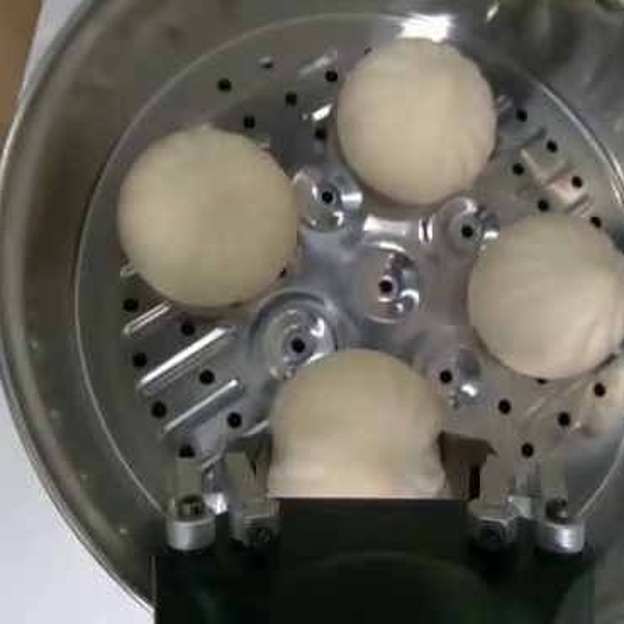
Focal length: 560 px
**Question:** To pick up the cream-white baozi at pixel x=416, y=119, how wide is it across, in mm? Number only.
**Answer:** 70

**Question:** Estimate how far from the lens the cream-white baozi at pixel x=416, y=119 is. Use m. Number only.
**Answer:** 0.231

